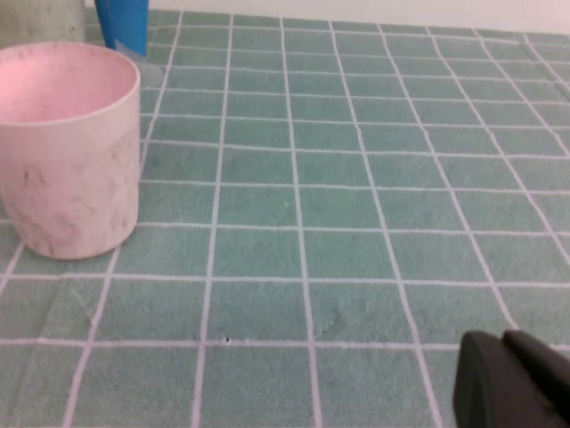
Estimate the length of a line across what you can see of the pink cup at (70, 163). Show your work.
Physical size ~ 10.6 cm
Endpoints: (70, 42), (70, 259)
Size in the image = 259 - 42 = 217 px
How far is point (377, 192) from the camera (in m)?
0.34
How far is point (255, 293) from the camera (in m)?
0.27
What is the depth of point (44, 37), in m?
0.37
